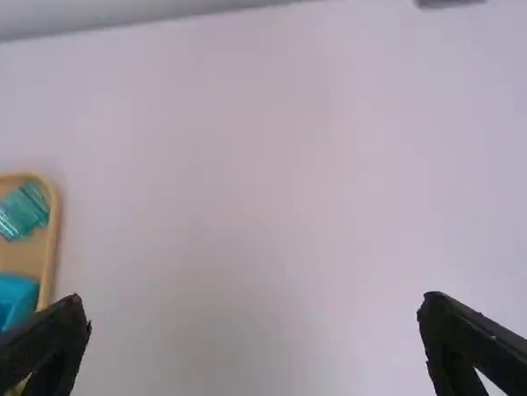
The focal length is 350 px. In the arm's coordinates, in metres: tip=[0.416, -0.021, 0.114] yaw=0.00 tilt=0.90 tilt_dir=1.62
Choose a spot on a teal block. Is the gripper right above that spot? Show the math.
Teal block: at (1, 306)
Going straight down, the gripper lands at: (269, 334)
Gap right in the picture ≈ -0.170 m
Gap up in the picture ≈ 0.016 m
Picture right, in the arm's axes = (cos(yaw), sin(yaw)) = (cos(0.00), sin(0.00)) = (1.000, 0.000)
Picture up, in the arm's axes = (-sin(yaw), cos(yaw)) = (0.000, 1.000)
Move = gap right × picture right + gap up × picture up = -0.170 × (1.000, 0.000) + 0.016 × (0.000, 1.000) = (-0.170, 0.016) m
New position = tip + move = (0.416, -0.021) + (-0.170, 0.016) = (0.246, -0.005) m
Length of the move = √((-0.170)² + 0.016²) = 0.171 m
Lined up (within 0.02 m)? 0.171 ≥ 0.02, so no
